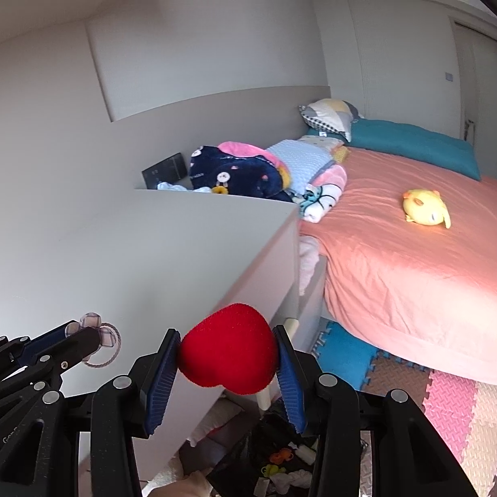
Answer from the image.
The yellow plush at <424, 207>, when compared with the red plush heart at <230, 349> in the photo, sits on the right.
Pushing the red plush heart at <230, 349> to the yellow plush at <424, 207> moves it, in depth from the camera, farther
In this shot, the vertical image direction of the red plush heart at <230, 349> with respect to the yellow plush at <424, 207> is down.
